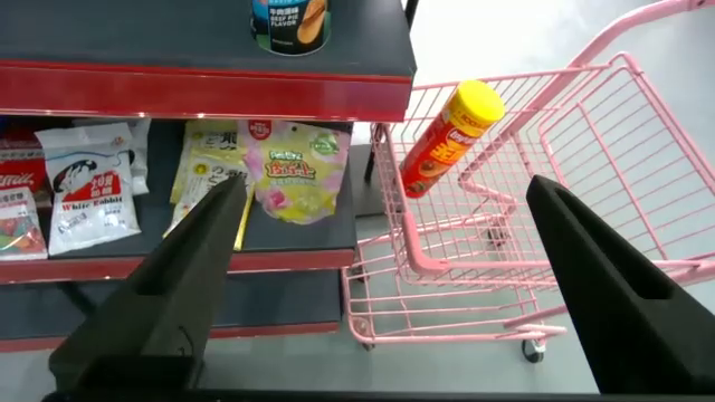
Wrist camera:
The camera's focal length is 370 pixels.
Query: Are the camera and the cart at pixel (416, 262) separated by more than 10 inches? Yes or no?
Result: yes
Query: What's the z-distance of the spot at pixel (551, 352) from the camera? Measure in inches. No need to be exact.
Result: 46 inches
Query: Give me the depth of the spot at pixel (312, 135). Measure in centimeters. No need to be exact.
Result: 55 centimeters
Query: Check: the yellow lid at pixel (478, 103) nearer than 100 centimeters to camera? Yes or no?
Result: yes
